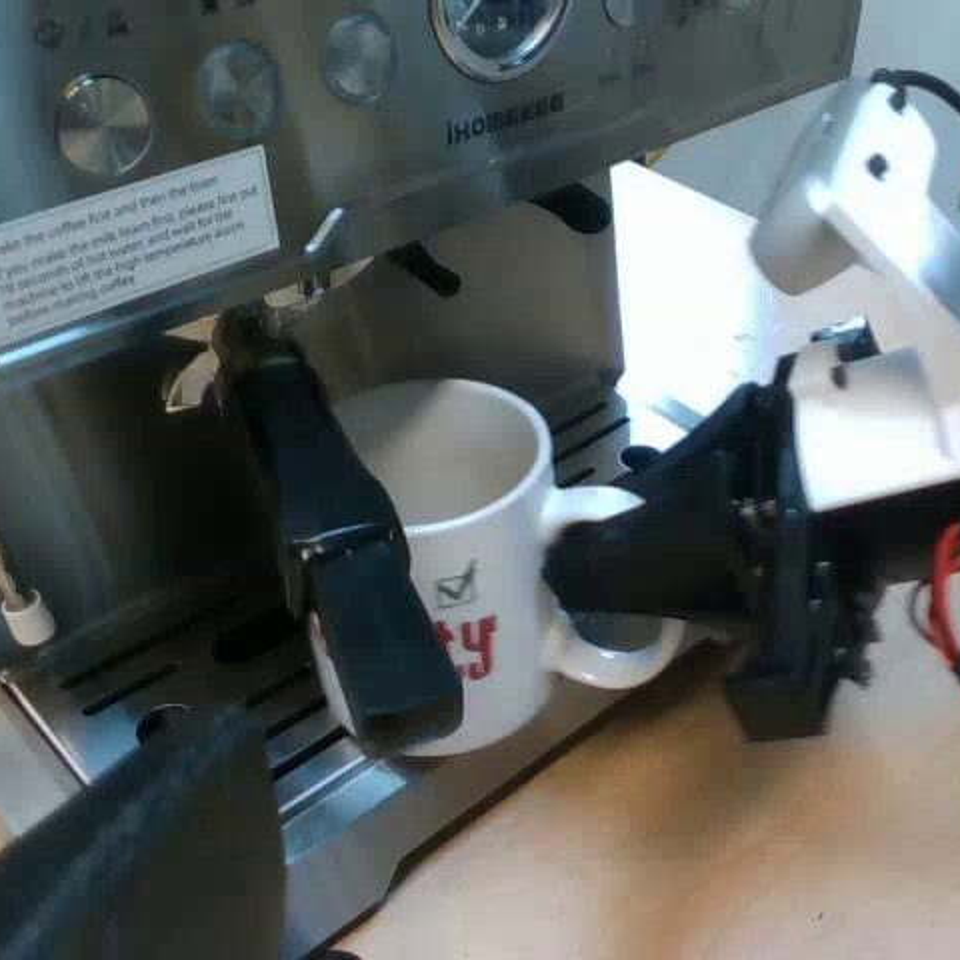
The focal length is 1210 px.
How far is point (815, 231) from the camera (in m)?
0.273
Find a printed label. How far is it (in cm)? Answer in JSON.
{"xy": [119, 251], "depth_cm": 25.2}
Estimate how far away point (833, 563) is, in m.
0.305
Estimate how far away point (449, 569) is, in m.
0.339
